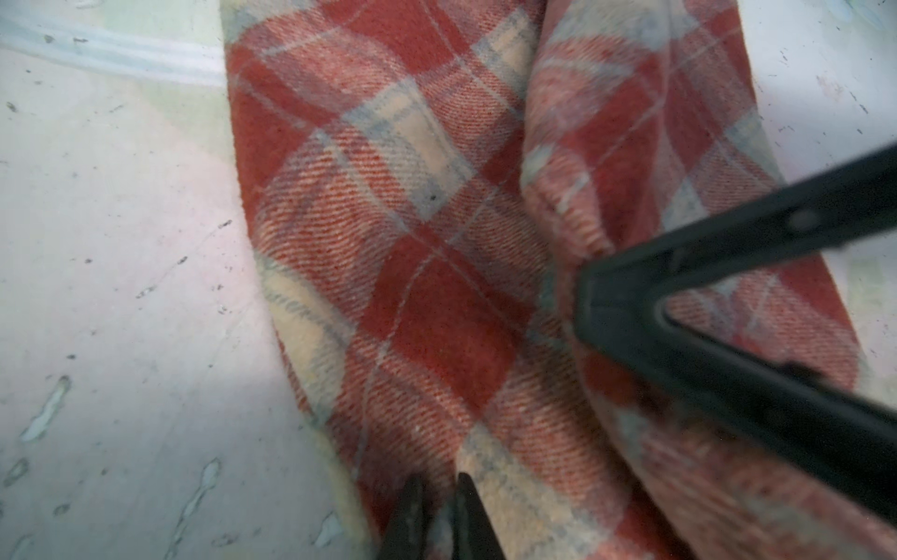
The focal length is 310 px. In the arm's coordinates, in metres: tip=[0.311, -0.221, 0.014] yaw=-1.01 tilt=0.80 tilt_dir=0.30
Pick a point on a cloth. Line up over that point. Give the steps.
Cloth: pixel (412, 243)
Spot straight below the gripper: (433, 486)
Offset right in the picture ~ -0.009 m
Offset up in the picture ~ 0.070 m
Picture right, in the arm's axes = (cos(yaw), sin(yaw)) = (cos(-1.01), sin(-1.01)) = (0.532, -0.847)
Picture up, in the arm's axes = (-sin(yaw), cos(yaw)) = (0.847, 0.532)
Move = offset right * picture right + offset up * picture up = -0.009 * (0.532, -0.847) + 0.070 * (0.847, 0.532) = (0.055, 0.045) m
Target = tip + move = (0.311, -0.221) + (0.055, 0.045) = (0.366, -0.176) m
Distance to move = sqrt(0.055**2 + 0.045**2) = 0.071 m
Lined up before moving (within 0.02 m)? 0.071 >= 0.02, so no
